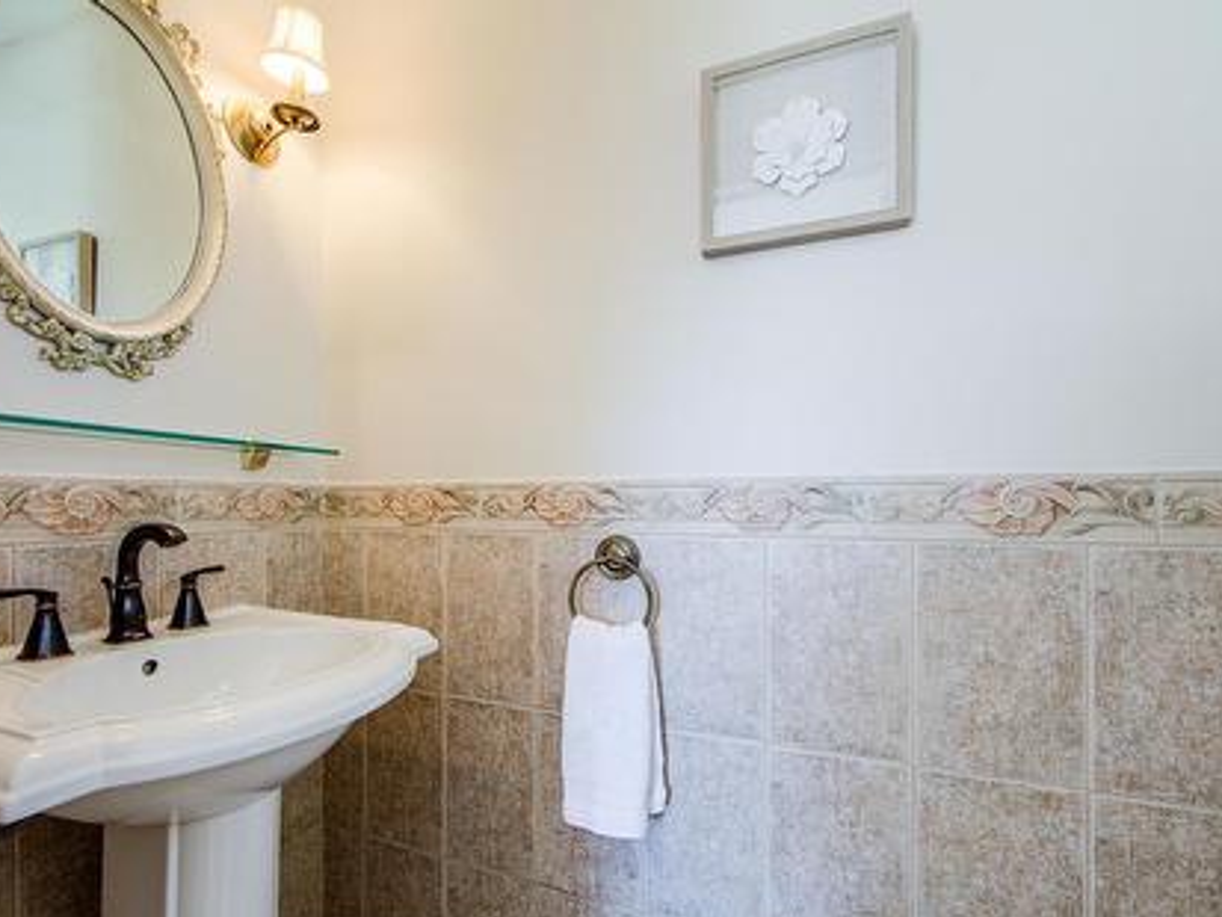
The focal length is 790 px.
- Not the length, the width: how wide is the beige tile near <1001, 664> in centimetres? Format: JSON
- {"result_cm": 18.9}
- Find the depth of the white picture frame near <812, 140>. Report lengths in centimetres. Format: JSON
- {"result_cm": 99.5}
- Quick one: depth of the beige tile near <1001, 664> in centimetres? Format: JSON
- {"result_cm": 91.4}
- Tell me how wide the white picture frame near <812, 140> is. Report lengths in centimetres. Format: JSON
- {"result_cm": 28.5}
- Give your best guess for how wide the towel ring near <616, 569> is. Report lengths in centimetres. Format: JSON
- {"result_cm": 12.7}
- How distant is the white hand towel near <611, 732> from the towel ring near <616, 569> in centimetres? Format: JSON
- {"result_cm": 21.3}
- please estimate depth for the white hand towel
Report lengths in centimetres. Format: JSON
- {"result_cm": 103.0}
